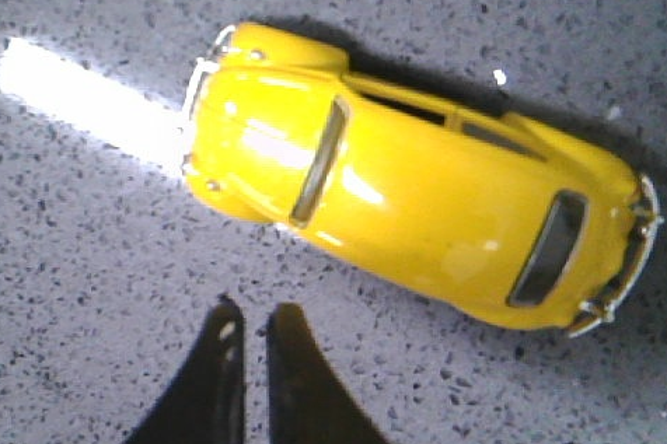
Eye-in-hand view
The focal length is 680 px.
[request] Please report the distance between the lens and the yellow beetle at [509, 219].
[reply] The depth of the yellow beetle at [509, 219] is 5.6 inches.
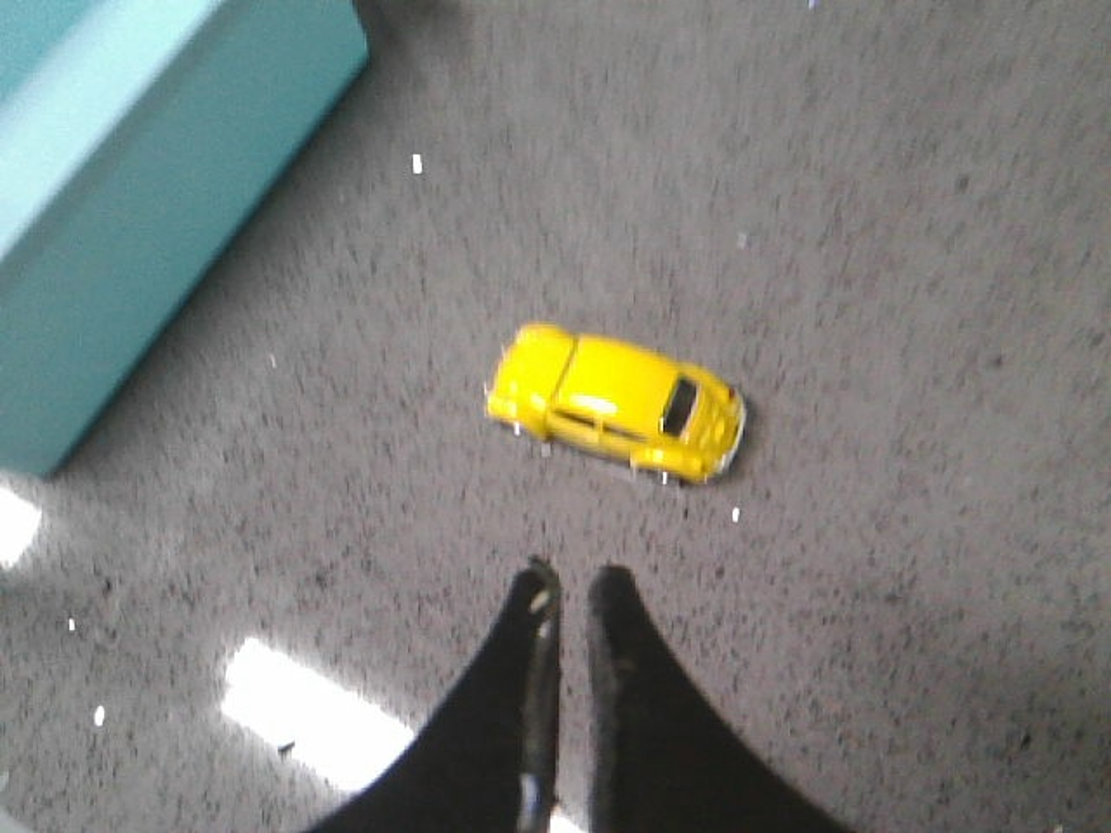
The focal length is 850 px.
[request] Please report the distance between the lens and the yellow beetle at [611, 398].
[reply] The depth of the yellow beetle at [611, 398] is 13.1 inches.
